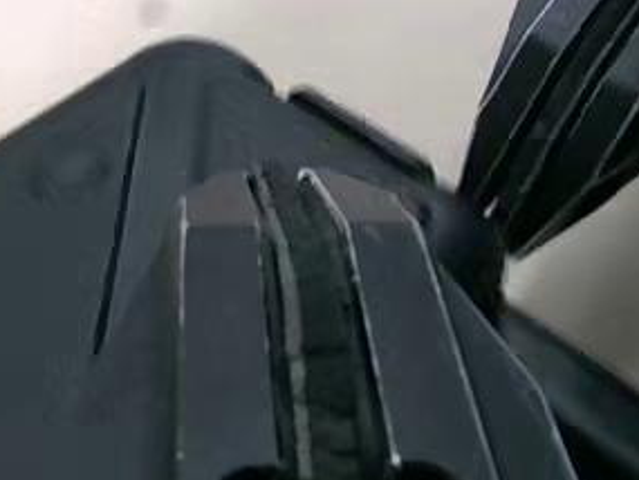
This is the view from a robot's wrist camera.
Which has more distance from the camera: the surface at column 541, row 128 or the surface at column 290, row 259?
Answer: the surface at column 541, row 128
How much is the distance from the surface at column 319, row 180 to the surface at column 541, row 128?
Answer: approximately 6.4cm
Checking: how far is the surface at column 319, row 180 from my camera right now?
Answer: approximately 8.4cm
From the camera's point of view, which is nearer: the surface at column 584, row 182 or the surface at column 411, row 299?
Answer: the surface at column 411, row 299
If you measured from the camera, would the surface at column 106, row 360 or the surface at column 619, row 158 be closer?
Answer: the surface at column 106, row 360
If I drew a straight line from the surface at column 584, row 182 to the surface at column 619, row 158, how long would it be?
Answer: approximately 0.6cm
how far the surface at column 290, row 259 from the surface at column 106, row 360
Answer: approximately 1.6cm
